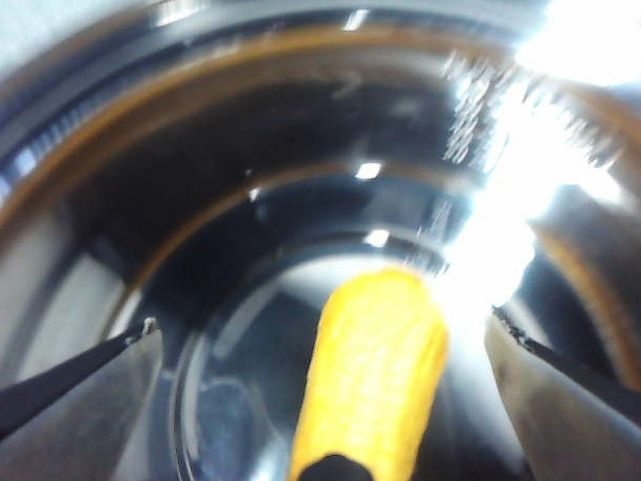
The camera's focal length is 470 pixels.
the corn at (371, 370) depth (from camera) (cm) = 12.7
how much farther the spot at pixel (501, 161) is than the spot at pixel (35, 446) (cm) = 8.3
the spot at pixel (190, 362) depth estimate (cm) = 19.2
estimated 3D distance, the corn at (371, 370) to the spot at pixel (190, 362) (cm) = 9.4
the spot at pixel (178, 405) / the spot at pixel (199, 407) distance (cm) = 0.8
range to the spot at pixel (162, 401) (cm) = 18.1
lens-to-spot at pixel (199, 407) distance (cm) = 18.8
the spot at pixel (205, 402) distance from the spot at pixel (35, 446) (cm) = 11.6
